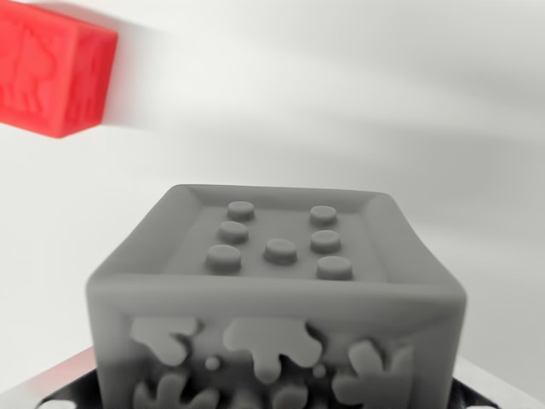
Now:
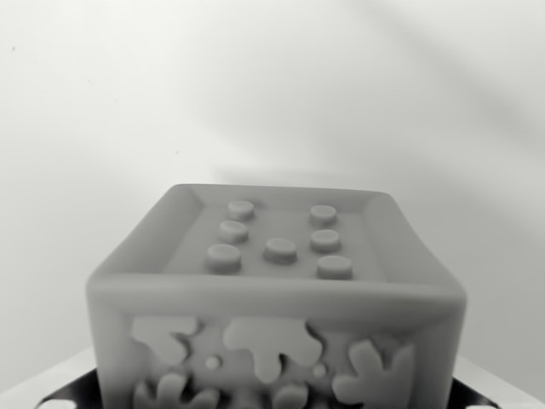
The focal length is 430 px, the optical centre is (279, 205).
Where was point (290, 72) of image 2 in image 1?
[527, 235]
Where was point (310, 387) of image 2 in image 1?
moved
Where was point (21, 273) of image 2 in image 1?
hidden
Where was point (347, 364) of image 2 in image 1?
moved
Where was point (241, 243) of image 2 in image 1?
moved
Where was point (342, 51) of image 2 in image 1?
out of view
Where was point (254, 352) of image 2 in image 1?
moved
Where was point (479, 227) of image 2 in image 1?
out of view
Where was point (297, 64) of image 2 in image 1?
[530, 230]
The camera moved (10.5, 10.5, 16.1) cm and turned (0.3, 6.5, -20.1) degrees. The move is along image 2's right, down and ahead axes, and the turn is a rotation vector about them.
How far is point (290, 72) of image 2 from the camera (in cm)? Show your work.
Same point in image 1: (527, 235)
Lens distortion: small
Corrected for the turn = (527, 235) rotated by (-0.3, -6.5, 20.1) degrees = (443, 306)
Parallax in y = 306 − 72 = 234 px
Pixels from centre = 306 − 205 = 101 px
Depth = (focal length × move down − pixels from centre × move ahead) / parallax = (430 × 10.5 − 101 × 16.1) / 234 = (4515 − 1626.1) / 234 = 2888.9 / 234 = 12.3 cm
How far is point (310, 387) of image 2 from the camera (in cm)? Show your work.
Same point in image 1: it moved, so can't triangulate
Depth by eye ≈ 7.3 cm
